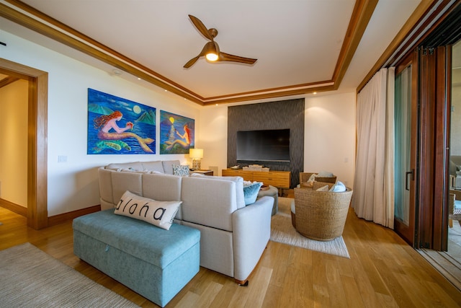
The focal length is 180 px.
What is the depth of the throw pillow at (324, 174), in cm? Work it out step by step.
Endpoints: (316, 175), (333, 175)
Physical span: about 36.5 cm
Span in the image = 333 - 316 = 17 px
Distance from the camera = focal length * physical span / span in the image = 180 * 36.5 / 17 = 386.5 cm
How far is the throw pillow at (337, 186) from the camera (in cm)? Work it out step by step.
Endpoints: (329, 189), (346, 189)
Physical span: about 21.2 cm
Span in the image = 346 - 329 = 17 px
Distance from the camera = focal length * physical span / span in the image = 180 * 21.2 / 17 = 224.5 cm
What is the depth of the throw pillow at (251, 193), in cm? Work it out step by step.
Endpoints: (252, 182), (252, 203)
Physical span: about 22.6 cm
Span in the image = 203 - 182 = 21 px
Distance from the camera = focal length * physical span / span in the image = 180 * 22.6 / 21 = 193.7 cm
